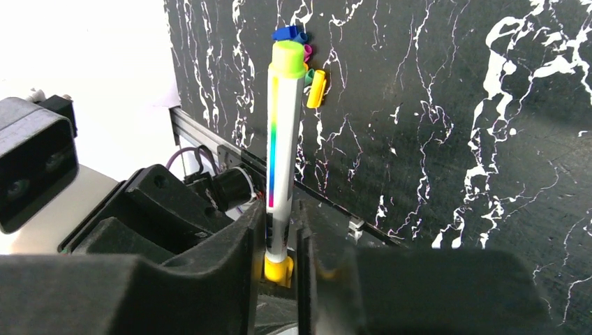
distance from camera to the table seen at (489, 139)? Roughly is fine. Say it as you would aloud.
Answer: Twenty-two centimetres.
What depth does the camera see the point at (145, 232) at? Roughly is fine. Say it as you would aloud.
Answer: Sixteen centimetres.
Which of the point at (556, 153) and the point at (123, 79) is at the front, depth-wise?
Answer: The point at (556, 153).
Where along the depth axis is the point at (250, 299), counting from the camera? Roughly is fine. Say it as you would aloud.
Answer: Ten centimetres.
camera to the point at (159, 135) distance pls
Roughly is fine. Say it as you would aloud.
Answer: Sixty-nine centimetres.
